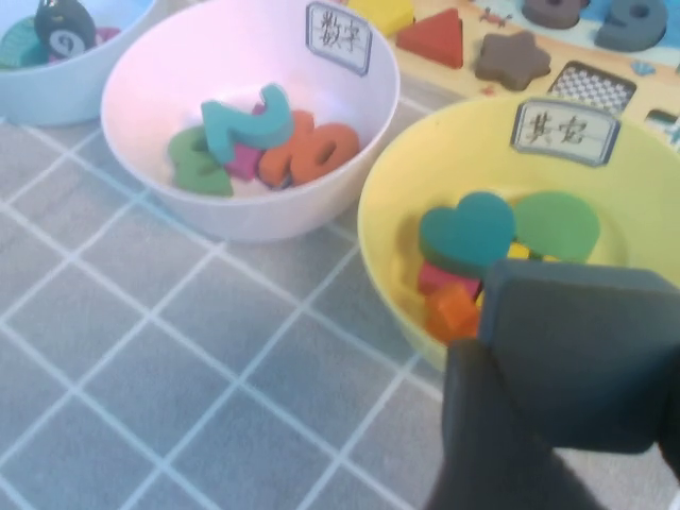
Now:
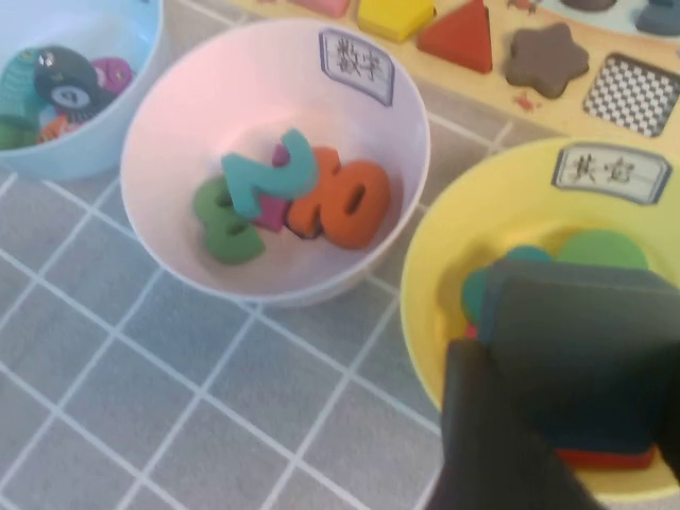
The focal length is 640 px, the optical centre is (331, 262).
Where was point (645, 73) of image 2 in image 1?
[602, 81]
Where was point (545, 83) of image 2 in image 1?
[510, 76]
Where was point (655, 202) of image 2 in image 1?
[605, 162]
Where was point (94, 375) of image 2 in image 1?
[42, 294]
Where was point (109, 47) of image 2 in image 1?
[113, 27]
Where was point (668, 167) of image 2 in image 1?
[617, 123]
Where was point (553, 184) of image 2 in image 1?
[511, 145]
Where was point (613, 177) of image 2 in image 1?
[567, 138]
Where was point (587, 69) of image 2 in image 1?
[548, 71]
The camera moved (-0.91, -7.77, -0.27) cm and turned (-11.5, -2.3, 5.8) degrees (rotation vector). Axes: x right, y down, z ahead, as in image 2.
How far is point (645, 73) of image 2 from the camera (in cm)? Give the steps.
In image 1: (602, 81)
Lens distortion: small
Corrected for the turn = (602, 81) rotated by (11.5, 2.3, -5.8) degrees = (630, -105)
Disparity in y = -105 - 73 = -178 px
Pixels from centre = -105 - 262 = -367 px
Depth = (focal length · move down - pixels from centre · move ahead) / disparity = (640 · (-7.77) - (-367) · (-0.27)) / (-178) = (-4972.8 - 99.09) / (-178) = -5071.89 / (-178) = 28.5 cm
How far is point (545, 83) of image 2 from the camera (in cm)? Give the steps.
In image 1: (510, 76)
Lens distortion: small
Corrected for the turn = (510, 76) rotated by (11.5, 2.3, -5.8) degrees = (527, -98)
Disparity in y = -98 - 83 = -181 px
Pixels from centre = -98 - 262 = -360 px
Depth = (focal length · move down - pixels from centre · move ahead) / disparity = (640 · (-7.77) - (-360) · (-0.27)) / (-181) = (-4972.8 - 97.2) / (-181) = -5070 / (-181) = 28.0 cm
